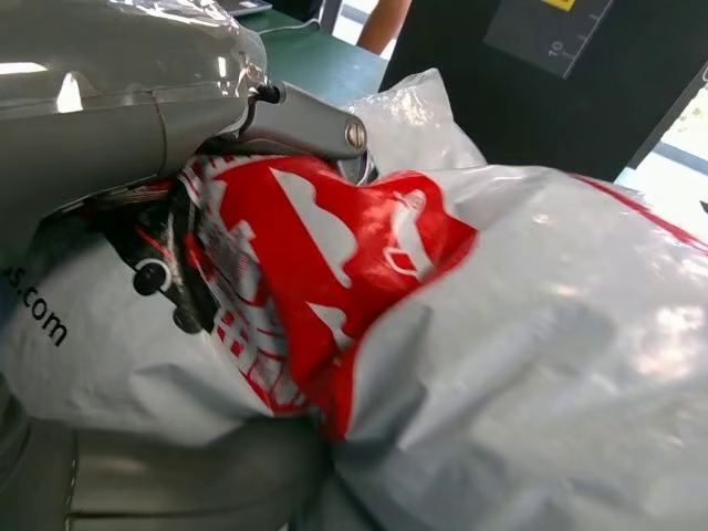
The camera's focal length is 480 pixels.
Please report the distance between the lens and the surface at (622, 34). Give it in mm. Answer: 248 mm
Work out how far the surface at (612, 123) is from the camera's viewpoint. Give it in mm. Answer: 269 mm
How far off is the surface at (600, 105) from whoever took this picture? Give it in mm. Answer: 267 mm
Distance of the surface at (507, 105) from the lens? Give it in mm. Answer: 286 mm
